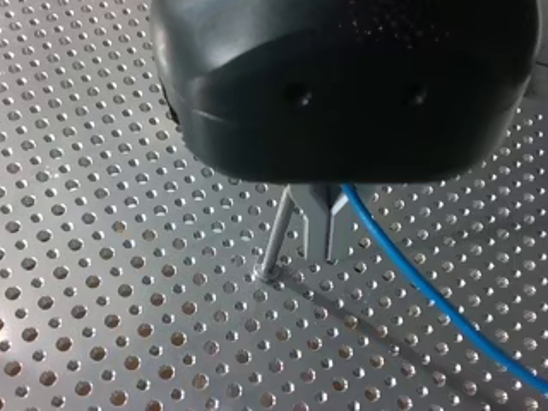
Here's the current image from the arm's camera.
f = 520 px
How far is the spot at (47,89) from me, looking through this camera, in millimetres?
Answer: 393 mm
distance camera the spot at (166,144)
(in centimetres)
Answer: 38 cm
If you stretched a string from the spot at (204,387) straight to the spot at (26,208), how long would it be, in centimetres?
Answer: 16 cm
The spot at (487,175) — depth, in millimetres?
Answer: 406 mm
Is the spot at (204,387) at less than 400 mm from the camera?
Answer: Yes
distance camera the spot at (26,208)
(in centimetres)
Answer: 34 cm
